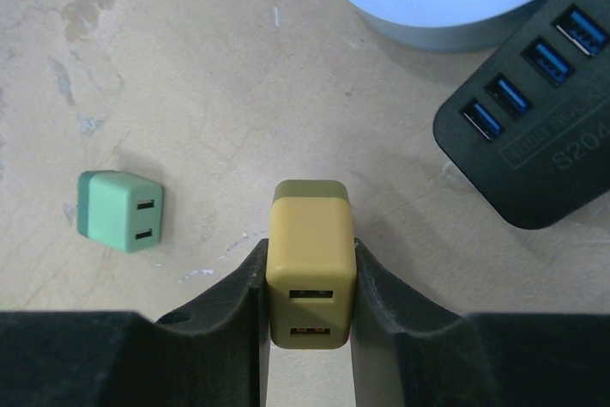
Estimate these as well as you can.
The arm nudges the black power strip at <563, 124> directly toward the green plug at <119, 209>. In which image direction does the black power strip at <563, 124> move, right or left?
left
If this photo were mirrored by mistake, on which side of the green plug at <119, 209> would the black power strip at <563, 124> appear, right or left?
left
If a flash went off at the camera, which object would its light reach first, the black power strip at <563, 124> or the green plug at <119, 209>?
the black power strip
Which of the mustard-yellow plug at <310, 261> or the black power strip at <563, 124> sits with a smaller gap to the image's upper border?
the black power strip
